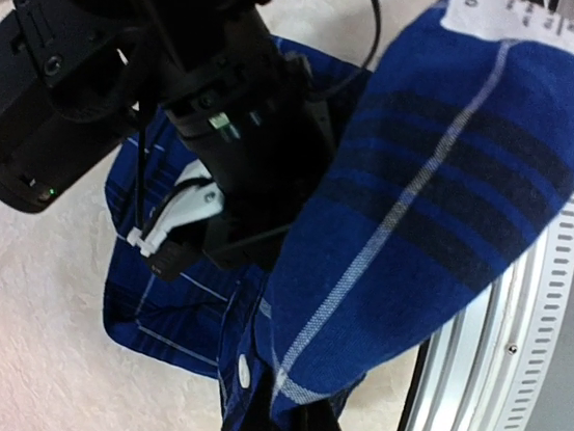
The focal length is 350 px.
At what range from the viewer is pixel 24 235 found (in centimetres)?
34.8

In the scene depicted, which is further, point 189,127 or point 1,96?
point 189,127

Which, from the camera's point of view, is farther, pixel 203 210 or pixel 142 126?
pixel 203 210

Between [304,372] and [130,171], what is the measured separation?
285 mm

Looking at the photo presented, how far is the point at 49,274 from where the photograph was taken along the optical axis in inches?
13.57

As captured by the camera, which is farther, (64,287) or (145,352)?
(64,287)

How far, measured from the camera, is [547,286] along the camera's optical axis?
0.841ft

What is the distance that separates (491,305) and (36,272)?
48.5cm

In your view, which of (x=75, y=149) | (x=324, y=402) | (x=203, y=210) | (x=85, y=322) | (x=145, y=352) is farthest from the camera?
(x=85, y=322)

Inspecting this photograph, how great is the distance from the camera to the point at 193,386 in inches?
12.66

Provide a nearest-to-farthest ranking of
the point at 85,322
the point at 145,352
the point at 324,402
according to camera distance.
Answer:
1. the point at 324,402
2. the point at 145,352
3. the point at 85,322

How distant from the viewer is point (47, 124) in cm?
9.9

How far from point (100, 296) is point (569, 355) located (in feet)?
1.594

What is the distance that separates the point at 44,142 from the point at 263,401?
0.359 ft

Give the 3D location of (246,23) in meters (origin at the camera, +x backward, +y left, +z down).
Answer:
(-0.119, 0.015, -0.072)

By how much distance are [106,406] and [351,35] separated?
47.7cm

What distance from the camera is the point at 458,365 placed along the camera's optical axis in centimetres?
27.7

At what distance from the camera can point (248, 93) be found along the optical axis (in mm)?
129

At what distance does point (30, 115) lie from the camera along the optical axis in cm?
9.1

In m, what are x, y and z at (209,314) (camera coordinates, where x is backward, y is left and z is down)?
(-0.298, 0.068, 0.087)

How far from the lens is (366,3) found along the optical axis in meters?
0.268

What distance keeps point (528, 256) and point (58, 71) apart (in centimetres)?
33.9

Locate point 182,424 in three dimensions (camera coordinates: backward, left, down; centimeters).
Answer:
(-32.9, 11.4, 22.8)
